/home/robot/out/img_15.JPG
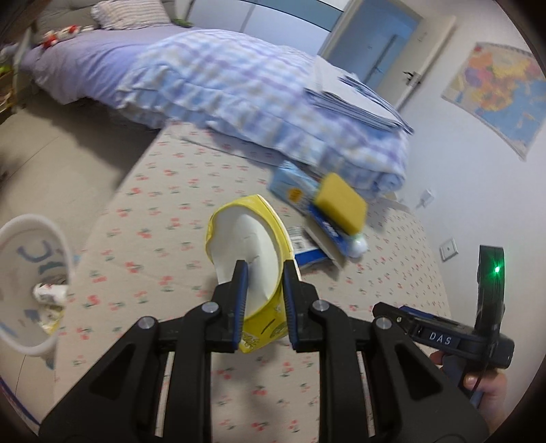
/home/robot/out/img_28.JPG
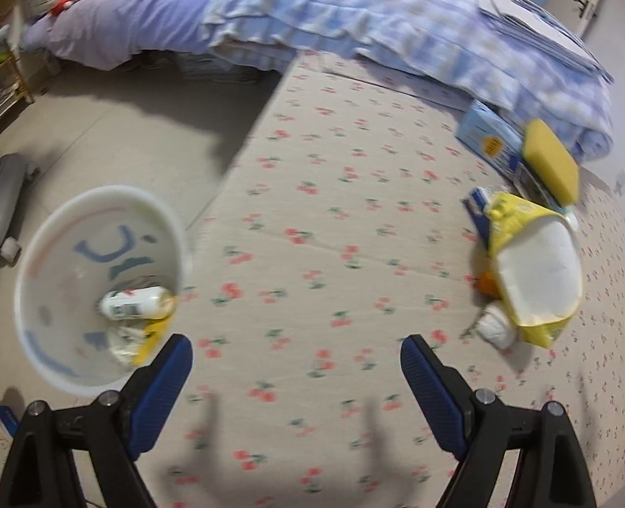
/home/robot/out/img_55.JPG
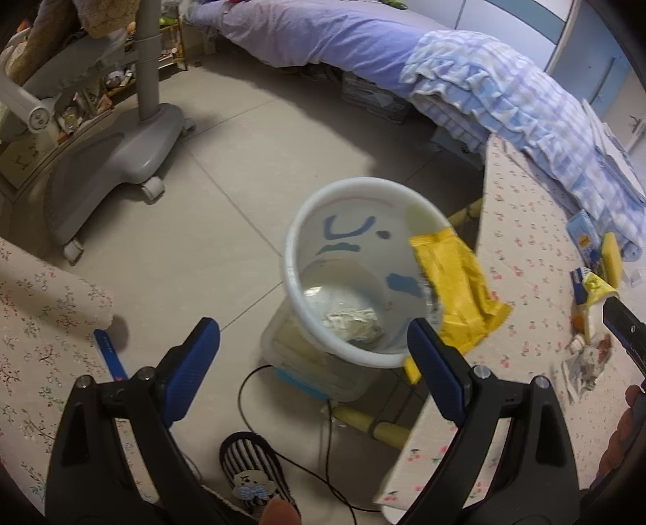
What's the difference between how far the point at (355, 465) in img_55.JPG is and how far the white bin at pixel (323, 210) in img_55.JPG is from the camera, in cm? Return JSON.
{"estimate_cm": 10.1}
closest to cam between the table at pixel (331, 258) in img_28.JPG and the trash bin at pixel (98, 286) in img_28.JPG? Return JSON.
{"estimate": "table"}
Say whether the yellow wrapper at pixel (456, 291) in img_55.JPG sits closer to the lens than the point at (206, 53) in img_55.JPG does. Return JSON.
{"estimate": true}
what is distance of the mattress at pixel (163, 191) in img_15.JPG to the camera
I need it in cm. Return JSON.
{"estimate_cm": 26.9}
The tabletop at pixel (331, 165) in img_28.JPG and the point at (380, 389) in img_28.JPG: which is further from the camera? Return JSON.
{"estimate": "tabletop at pixel (331, 165) in img_28.JPG"}
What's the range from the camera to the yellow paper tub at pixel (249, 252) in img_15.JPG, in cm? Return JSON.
{"estimate_cm": 13.1}
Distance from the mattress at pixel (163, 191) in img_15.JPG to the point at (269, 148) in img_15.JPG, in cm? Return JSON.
{"estimate_cm": 20.2}
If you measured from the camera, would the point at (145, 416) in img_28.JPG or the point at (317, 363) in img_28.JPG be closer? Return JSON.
{"estimate": "point at (145, 416) in img_28.JPG"}
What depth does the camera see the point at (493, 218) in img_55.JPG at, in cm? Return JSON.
{"estimate_cm": 24.8}
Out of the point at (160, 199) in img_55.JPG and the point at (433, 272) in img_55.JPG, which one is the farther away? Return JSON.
{"estimate": "point at (160, 199) in img_55.JPG"}
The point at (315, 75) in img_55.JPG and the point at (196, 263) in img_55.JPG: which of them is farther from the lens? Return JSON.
{"estimate": "point at (315, 75) in img_55.JPG"}
